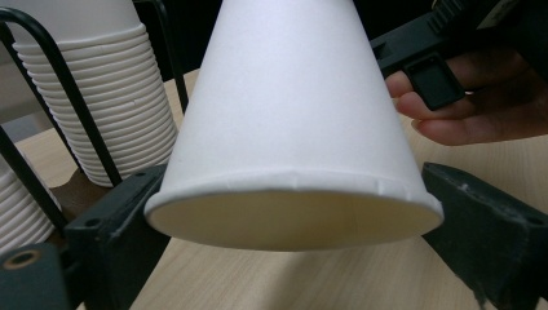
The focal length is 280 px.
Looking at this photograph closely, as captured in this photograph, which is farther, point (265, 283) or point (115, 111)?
point (115, 111)

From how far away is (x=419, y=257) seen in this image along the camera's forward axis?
0.483ft

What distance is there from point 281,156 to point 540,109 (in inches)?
6.43

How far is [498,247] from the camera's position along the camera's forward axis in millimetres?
65

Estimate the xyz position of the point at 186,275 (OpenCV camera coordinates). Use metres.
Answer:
(-0.046, 0.065, 0.148)

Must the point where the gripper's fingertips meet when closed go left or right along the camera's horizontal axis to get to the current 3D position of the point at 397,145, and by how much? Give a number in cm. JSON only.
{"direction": "right", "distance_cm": 1.7}

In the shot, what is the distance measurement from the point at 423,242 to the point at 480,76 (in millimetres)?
94

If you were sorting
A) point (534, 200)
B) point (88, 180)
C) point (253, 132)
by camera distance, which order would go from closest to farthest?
point (253, 132), point (534, 200), point (88, 180)

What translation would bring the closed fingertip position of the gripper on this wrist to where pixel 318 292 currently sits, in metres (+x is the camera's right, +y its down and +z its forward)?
(0.012, 0.061, 0.023)

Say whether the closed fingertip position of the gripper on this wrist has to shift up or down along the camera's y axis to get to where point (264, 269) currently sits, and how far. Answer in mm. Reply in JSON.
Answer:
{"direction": "down", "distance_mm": 54}

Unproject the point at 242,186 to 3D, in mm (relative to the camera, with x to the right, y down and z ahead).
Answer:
(-5, 6, 49)

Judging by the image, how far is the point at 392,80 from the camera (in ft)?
0.506

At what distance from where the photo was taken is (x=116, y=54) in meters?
0.163

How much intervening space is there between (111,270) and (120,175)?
150 mm

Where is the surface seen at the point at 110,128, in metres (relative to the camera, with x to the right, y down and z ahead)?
(-0.102, -0.016, 0.176)

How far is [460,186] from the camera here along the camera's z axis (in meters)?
0.075

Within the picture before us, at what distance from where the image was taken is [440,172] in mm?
83

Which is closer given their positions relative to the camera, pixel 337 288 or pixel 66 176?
pixel 337 288

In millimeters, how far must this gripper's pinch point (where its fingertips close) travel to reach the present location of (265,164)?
63

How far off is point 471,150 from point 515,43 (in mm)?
118

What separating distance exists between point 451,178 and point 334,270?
8.7cm

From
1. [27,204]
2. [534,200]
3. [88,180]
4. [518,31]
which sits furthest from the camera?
[88,180]

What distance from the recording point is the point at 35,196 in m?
0.147

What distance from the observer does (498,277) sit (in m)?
0.065

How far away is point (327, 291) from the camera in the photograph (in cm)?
13.5

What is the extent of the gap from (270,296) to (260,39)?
11.8 cm

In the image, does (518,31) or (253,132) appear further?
(518,31)
